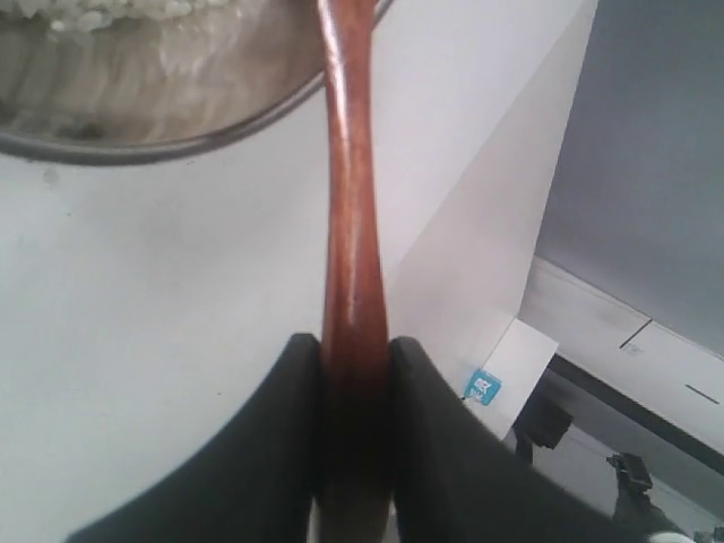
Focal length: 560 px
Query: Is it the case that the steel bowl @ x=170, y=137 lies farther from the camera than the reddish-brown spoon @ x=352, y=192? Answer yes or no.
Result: yes
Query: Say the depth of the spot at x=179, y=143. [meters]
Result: 0.200 m
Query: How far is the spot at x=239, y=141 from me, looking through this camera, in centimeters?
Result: 22.6 cm
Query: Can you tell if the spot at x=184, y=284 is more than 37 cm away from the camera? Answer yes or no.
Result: no
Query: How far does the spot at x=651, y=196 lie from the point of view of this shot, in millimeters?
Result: 1340 mm
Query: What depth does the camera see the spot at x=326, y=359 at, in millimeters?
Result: 103 mm
